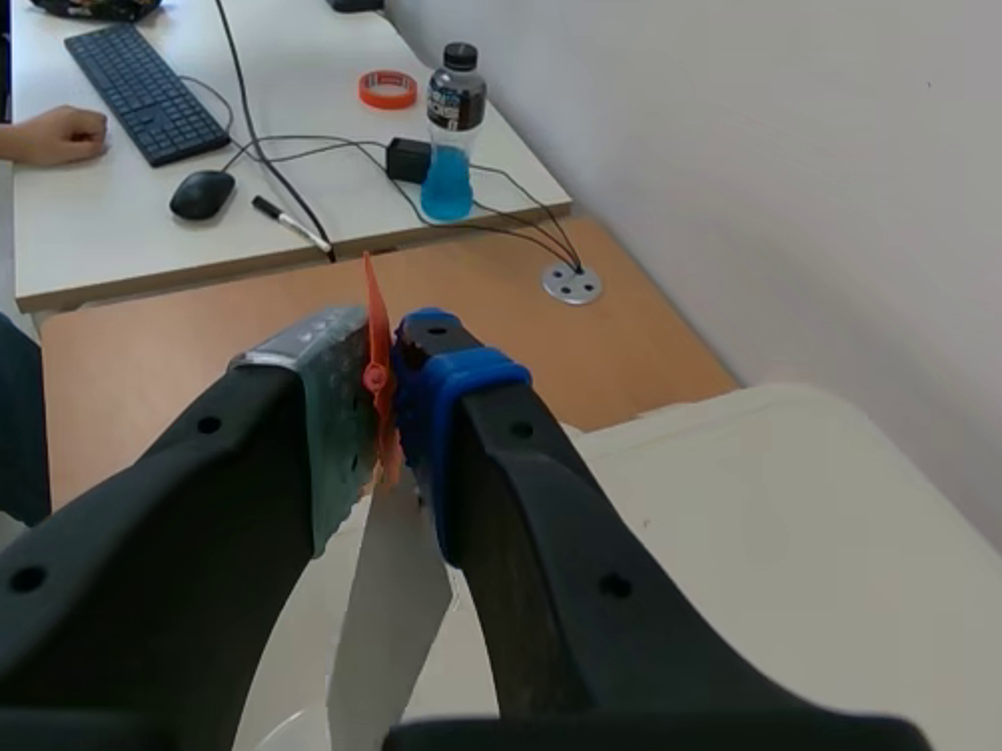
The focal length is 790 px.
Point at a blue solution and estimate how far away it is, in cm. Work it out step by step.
Position in the image: (446, 188)
Edges: (447, 146), (447, 220)
Size in pixels = 220 - 146 = 74 px
Actual size ~ 9.4 cm
Depth = focal length * actual size / size in pixels = 790 * 9.4 / 74 = 100.4 cm
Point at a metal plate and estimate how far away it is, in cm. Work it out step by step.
Position in the image: (565, 284)
Edges: (543, 284), (601, 284)
Size in pixels = 601 - 543 = 58 px
Actual size ~ 7.2 cm
Depth = focal length * actual size / size in pixels = 790 * 7.2 / 58 = 98.1 cm
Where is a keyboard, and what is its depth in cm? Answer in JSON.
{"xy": [154, 104], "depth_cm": 111.4}
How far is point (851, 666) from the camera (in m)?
0.418
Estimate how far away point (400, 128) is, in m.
1.155
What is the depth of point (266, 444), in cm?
9.3
